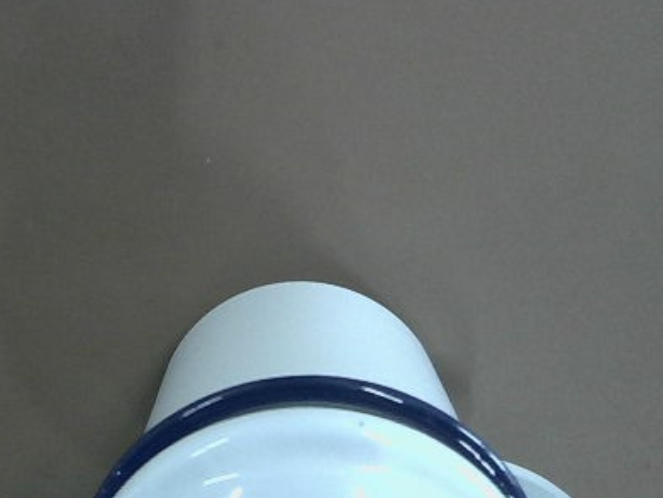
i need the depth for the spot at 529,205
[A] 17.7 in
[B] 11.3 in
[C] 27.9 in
B
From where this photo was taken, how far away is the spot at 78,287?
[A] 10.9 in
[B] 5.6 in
A
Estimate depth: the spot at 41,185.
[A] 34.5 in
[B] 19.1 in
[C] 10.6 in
C
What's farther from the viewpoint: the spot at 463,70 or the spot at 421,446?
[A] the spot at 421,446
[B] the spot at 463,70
B
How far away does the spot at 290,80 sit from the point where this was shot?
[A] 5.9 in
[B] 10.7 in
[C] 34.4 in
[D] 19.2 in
B
